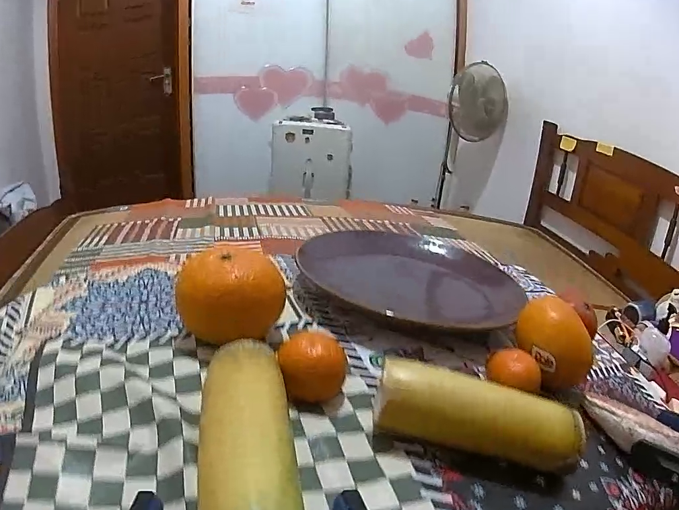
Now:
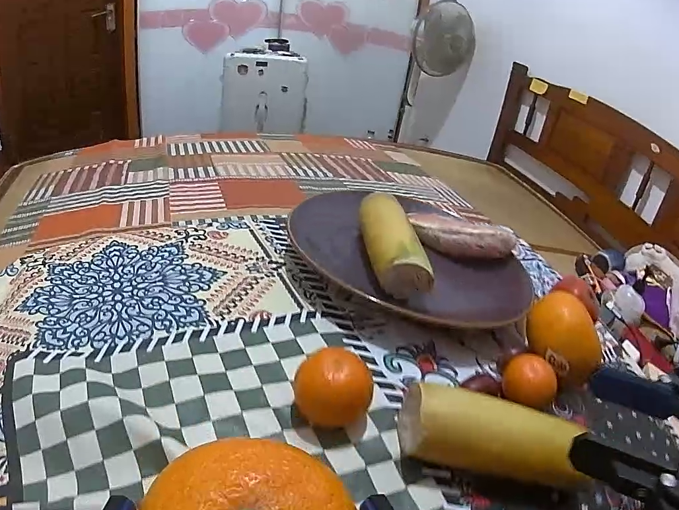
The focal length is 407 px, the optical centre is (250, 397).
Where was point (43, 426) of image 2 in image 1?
[59, 388]
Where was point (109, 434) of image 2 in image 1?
[112, 395]
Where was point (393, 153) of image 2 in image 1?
[431, 218]
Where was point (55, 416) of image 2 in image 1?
[71, 380]
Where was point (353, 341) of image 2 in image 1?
[343, 343]
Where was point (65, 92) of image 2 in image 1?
[124, 151]
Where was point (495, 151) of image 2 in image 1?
[531, 214]
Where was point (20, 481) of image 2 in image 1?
[30, 427]
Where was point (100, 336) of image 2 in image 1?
[123, 332]
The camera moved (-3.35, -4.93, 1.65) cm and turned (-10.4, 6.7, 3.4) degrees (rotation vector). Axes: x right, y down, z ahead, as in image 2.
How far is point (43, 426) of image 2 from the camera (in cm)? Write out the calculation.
In image 1: (59, 388)
Lens distortion: too large to triangulate
Depth ≈ 17.5 cm
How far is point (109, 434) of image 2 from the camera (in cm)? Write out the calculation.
In image 1: (112, 395)
Lens distortion: small
Corrected for the turn = (112, 395) rotated by (10.4, -6.7, -3.4) degrees = (51, 329)
Shift in y = 329 - 434 = -105 px
Pixels from centre = 329 - 397 = -68 px
Depth = (focal length × move down - pixels from centre × move ahead) / shift = (407 × (-4.93) - (-68) × 1.65) / (-105) = (-2006.51 - (-112.2)) / (-105) = -1894.31 / (-105) = 18.0 cm
